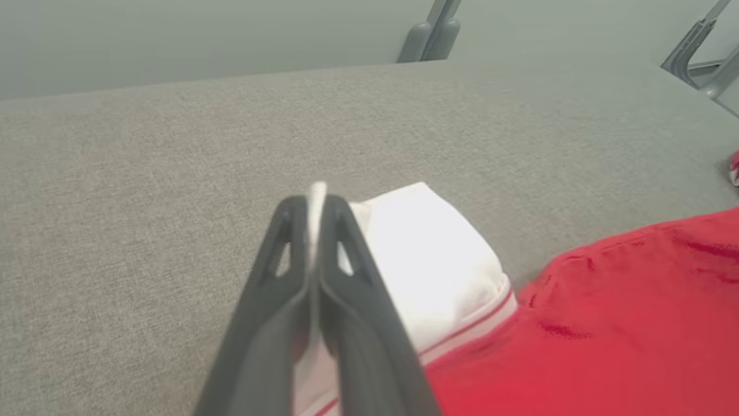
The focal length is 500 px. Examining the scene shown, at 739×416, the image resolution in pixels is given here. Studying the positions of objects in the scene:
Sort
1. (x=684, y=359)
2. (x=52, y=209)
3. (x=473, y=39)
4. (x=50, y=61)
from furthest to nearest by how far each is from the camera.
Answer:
(x=473, y=39), (x=50, y=61), (x=684, y=359), (x=52, y=209)

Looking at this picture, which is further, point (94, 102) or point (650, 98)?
point (650, 98)

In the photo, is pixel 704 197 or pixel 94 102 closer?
pixel 94 102

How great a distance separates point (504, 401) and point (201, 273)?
0.474ft

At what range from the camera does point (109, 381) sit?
0.178 m

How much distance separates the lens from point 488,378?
0.234m

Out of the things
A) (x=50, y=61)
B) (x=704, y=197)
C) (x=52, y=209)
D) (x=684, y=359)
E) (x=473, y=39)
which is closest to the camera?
(x=52, y=209)

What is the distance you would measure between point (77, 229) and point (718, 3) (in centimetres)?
152.0

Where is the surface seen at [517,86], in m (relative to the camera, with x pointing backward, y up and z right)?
(-0.459, 0.110, 0.133)

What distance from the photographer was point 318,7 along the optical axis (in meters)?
0.669

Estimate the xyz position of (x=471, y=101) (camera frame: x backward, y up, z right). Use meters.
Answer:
(-0.412, 0.086, 0.083)

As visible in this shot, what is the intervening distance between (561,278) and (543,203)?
0.217 feet

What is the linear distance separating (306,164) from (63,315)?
0.148 m

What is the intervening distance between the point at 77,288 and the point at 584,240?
281mm

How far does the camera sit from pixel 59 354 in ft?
0.585

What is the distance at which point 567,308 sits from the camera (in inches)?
10.83

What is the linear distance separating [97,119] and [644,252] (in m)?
0.335

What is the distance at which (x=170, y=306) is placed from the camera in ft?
0.671

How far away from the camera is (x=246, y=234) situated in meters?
0.241

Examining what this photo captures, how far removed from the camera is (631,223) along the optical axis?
1.149 feet

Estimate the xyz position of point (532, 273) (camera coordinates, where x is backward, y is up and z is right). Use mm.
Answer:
(-289, -36, 89)

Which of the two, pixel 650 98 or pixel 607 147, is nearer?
pixel 607 147

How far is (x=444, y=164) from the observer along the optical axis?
33.3 centimetres
